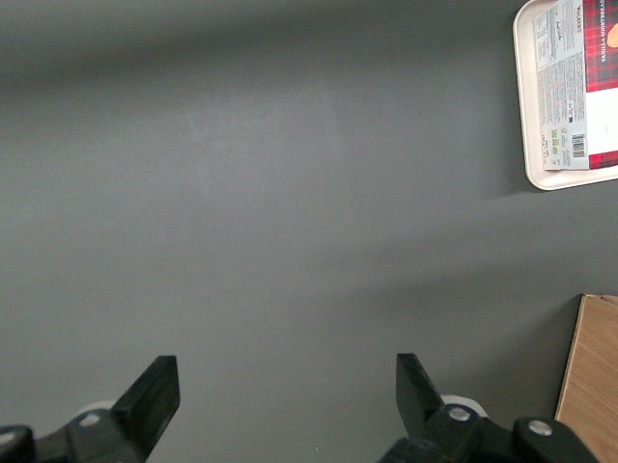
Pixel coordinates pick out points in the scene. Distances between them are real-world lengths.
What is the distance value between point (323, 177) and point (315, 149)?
42mm

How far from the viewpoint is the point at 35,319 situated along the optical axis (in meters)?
0.601

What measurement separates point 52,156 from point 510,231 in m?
0.685

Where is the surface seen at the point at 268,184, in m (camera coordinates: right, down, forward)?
(-0.063, -0.076, 0.552)

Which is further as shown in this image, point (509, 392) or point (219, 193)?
point (509, 392)

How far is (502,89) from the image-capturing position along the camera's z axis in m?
0.511

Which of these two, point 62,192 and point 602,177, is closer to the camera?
point 602,177

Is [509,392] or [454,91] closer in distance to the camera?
[454,91]

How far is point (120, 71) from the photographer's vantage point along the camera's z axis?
1.735 ft

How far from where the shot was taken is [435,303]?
0.572m

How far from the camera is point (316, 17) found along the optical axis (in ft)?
1.662

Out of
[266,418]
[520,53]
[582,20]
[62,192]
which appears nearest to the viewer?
[582,20]

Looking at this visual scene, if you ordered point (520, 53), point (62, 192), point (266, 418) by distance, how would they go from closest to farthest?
1. point (520, 53)
2. point (62, 192)
3. point (266, 418)

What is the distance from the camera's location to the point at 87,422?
97 mm

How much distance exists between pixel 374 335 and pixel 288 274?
16.6cm

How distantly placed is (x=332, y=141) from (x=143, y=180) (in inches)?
11.28

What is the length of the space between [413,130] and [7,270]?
0.636 metres

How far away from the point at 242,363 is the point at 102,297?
0.805 ft

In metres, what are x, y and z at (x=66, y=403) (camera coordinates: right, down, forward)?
(-0.416, 0.284, 0.631)

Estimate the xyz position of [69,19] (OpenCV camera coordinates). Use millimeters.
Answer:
(-338, -302, 519)

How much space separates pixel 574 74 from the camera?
42.4cm

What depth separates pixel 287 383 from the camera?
607mm

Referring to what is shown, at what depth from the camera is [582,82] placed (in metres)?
0.415
